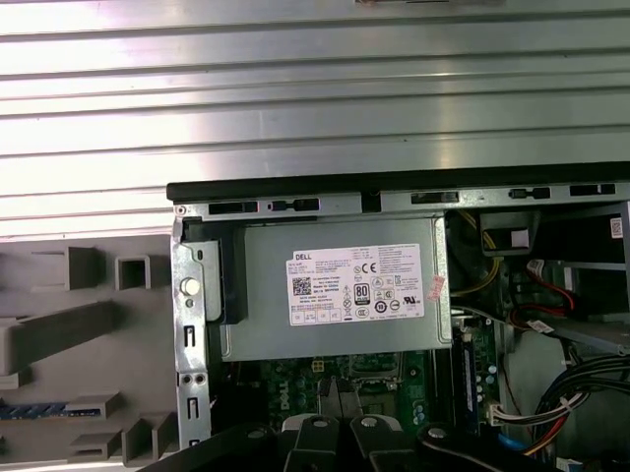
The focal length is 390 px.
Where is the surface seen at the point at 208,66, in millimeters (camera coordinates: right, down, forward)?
(-108, -175, 388)

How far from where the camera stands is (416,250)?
225 millimetres

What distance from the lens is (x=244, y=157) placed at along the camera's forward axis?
1.265 feet

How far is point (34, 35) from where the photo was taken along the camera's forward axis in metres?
0.39

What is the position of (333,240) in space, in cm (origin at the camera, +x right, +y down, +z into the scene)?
(1.0, 0.0, 22.4)

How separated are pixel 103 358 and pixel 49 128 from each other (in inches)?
9.19

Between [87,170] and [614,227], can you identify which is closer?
[614,227]

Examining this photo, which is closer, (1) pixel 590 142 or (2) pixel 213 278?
(2) pixel 213 278

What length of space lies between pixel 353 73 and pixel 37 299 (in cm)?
38.0

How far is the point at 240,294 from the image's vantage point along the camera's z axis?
0.22 metres

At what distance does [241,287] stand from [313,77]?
0.26 m

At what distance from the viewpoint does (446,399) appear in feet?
1.17

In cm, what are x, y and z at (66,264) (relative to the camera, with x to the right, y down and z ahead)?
(-21.4, 2.0, 33.2)

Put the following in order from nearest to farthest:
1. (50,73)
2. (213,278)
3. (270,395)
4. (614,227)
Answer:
1. (213,278)
2. (614,227)
3. (270,395)
4. (50,73)

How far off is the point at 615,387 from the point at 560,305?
2.83 inches

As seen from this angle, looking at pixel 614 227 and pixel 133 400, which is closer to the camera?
pixel 614 227

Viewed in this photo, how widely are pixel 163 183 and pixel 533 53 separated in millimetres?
397

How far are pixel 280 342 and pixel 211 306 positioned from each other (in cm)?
4.4

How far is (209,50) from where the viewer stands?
1.276 ft

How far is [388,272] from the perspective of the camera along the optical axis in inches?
8.83

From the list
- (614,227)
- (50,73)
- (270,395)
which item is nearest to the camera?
(614,227)

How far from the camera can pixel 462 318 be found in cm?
36.4

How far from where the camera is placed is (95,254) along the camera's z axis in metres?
0.37
